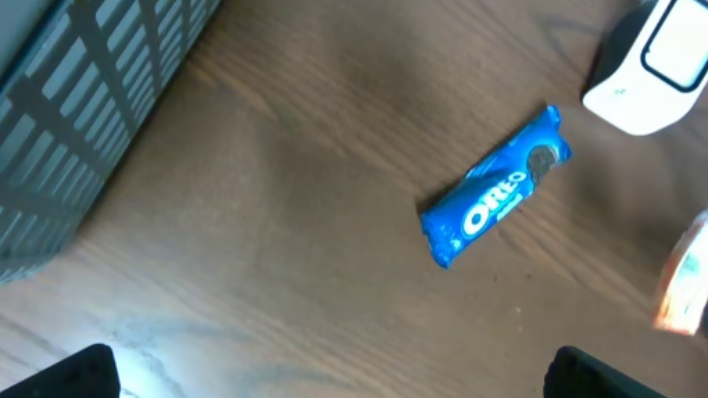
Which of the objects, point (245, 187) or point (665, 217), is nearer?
point (245, 187)

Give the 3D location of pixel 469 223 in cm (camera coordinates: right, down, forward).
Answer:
(10.3, 2.3, 41.0)

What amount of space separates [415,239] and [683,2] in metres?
0.344

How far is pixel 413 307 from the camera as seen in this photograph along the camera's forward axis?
0.421 m

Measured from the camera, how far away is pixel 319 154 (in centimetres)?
42.1

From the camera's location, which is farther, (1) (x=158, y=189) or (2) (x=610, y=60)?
(2) (x=610, y=60)

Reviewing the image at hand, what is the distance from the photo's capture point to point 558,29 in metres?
0.517

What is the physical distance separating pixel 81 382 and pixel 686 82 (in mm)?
554

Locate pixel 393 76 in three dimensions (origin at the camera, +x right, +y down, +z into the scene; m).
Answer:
(0.038, -0.121, 0.454)

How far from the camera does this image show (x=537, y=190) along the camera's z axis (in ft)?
1.565

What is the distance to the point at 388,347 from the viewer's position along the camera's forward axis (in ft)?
1.341

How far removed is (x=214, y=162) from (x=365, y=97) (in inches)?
6.20

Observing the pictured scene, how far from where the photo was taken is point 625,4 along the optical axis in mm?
549

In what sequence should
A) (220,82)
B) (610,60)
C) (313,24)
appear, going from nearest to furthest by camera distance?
1. (220,82)
2. (313,24)
3. (610,60)

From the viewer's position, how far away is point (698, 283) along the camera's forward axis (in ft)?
0.990

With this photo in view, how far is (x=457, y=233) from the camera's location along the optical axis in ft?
1.337

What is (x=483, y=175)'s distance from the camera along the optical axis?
0.438 m

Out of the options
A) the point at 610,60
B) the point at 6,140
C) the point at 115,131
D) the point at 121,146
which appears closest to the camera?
the point at 6,140

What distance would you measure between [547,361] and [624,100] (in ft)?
0.906

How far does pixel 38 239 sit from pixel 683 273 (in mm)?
408

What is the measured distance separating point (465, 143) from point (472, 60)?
9.2 centimetres

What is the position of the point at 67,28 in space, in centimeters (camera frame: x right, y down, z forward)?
(-10.4, -6.2, 15.8)

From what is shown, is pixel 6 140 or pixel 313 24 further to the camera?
pixel 313 24
